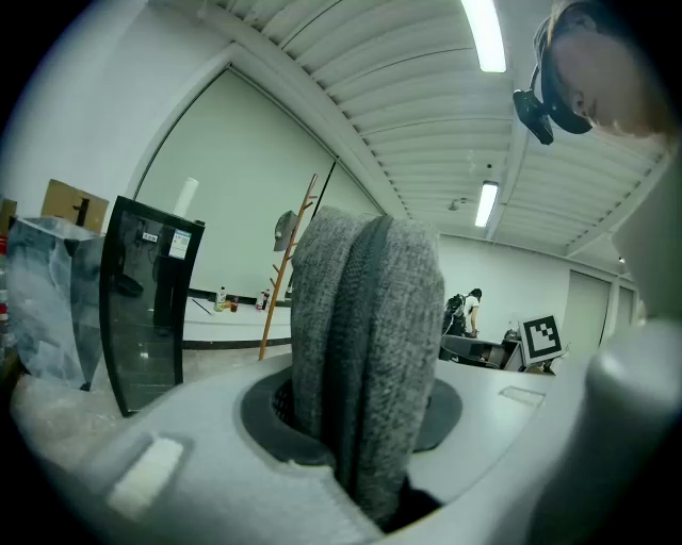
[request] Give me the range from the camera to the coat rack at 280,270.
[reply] ~3.6 feet
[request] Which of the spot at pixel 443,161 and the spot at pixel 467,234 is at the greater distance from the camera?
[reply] the spot at pixel 467,234
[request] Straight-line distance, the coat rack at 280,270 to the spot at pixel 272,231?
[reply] ~2.5 feet
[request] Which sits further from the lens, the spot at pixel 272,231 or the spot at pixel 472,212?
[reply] the spot at pixel 472,212
